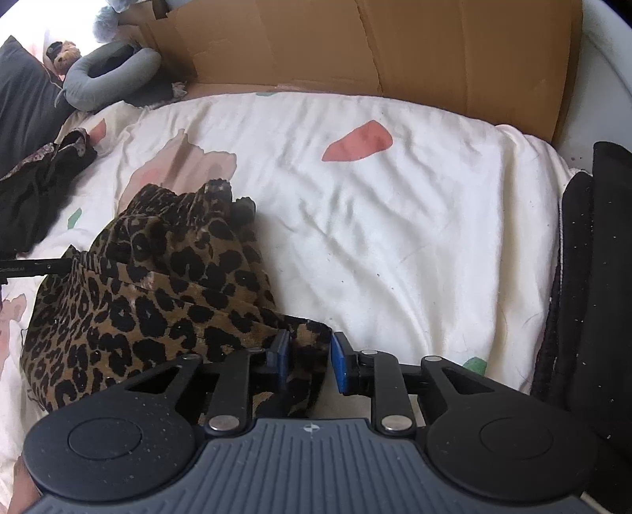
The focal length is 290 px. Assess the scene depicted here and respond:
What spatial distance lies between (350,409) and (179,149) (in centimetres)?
37.5

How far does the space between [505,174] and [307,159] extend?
0.616 feet

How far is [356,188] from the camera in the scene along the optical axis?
24.5cm

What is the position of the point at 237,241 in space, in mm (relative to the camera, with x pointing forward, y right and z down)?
(208, -55, -20)

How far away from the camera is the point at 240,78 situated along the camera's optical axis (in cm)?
49.8

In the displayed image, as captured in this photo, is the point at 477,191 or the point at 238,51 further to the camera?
the point at 238,51

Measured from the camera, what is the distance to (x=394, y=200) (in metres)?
0.230

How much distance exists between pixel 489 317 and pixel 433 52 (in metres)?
0.276

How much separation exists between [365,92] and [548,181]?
0.271 meters

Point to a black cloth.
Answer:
[585, 293]

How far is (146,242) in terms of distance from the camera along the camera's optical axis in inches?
7.92

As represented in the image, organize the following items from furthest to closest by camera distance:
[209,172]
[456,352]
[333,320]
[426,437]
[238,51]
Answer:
1. [238,51]
2. [209,172]
3. [333,320]
4. [456,352]
5. [426,437]

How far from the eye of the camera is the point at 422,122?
27.1cm

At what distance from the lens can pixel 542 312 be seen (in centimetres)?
14.6

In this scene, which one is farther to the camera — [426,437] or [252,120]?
[252,120]

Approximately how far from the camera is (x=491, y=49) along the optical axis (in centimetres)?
18.6

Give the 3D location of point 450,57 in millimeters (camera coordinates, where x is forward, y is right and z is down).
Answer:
(227, 143, -224)

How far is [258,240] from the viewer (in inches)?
9.56
